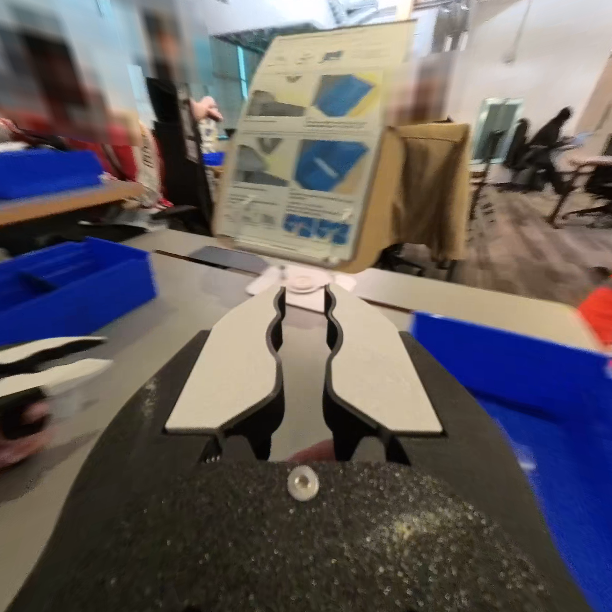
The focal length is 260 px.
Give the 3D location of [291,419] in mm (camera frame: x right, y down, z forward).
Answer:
(-18, 148, 334)

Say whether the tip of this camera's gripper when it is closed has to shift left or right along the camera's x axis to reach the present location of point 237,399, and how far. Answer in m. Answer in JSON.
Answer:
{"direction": "left", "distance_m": 0.018}

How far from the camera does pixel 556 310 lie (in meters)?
0.534

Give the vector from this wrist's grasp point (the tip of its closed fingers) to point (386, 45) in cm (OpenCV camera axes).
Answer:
(13.7, -43.3, 29.2)

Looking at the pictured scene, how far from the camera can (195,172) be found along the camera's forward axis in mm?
1467

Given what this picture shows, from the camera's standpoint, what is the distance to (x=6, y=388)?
233mm

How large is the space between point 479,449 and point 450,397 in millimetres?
14

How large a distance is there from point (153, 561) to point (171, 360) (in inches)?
1.98

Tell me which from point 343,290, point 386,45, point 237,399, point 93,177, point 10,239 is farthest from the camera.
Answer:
point 93,177

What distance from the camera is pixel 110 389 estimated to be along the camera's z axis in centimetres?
37.2

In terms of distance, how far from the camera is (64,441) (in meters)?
0.310

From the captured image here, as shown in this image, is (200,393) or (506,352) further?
(506,352)

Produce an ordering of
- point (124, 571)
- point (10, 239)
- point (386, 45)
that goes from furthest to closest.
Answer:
1. point (10, 239)
2. point (386, 45)
3. point (124, 571)

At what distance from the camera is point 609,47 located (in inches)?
147.01

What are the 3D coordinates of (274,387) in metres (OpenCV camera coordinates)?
(-0.009, 0.023, 0.073)

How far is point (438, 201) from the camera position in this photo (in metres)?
1.548

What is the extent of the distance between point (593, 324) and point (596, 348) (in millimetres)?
1243

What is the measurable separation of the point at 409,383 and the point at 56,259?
0.751m

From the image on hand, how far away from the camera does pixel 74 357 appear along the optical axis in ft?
1.350

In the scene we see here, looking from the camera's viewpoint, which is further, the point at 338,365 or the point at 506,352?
the point at 506,352

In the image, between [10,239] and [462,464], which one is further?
[10,239]

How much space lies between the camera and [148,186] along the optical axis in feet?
3.842

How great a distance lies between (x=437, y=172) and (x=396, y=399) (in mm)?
1756

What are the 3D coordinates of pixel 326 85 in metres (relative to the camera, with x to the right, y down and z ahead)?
(0.036, -0.388, 0.452)

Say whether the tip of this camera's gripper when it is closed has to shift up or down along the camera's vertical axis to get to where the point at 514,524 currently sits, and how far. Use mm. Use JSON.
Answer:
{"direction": "down", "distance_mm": 50}

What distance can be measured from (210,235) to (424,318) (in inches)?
60.88

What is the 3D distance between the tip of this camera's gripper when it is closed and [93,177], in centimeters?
111.1
